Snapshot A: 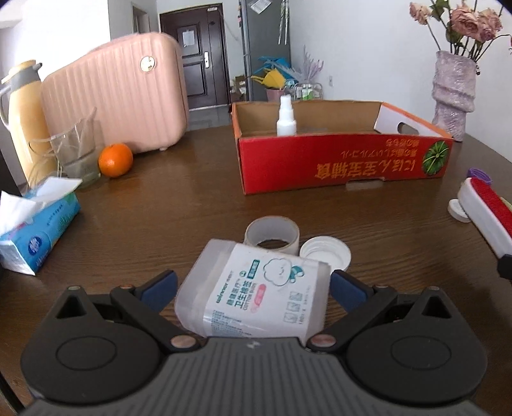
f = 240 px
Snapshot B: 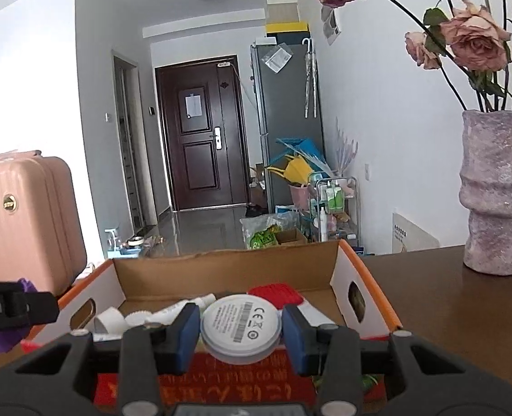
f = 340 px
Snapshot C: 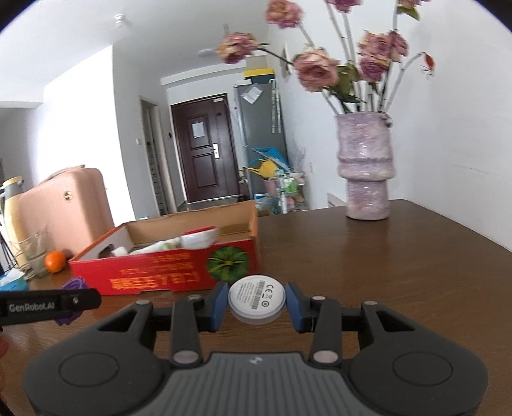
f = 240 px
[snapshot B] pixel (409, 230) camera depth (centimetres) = 124.1
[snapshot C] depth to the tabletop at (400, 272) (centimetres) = 28.8
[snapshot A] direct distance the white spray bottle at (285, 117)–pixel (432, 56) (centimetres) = 88.1
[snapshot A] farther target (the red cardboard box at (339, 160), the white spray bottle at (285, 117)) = white spray bottle
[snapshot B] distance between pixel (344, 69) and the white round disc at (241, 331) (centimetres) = 211.6
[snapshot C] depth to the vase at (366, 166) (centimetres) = 44.3
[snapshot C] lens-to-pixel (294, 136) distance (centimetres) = 224.4
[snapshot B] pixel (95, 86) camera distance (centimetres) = 270.8
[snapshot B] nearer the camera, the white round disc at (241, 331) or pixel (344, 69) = white round disc at (241, 331)
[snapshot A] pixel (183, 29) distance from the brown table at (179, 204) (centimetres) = 464.0
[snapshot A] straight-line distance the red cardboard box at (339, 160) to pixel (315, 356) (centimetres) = 24.6
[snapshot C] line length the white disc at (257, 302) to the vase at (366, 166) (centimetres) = 42.6
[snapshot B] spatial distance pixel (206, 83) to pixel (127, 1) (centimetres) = 168.4
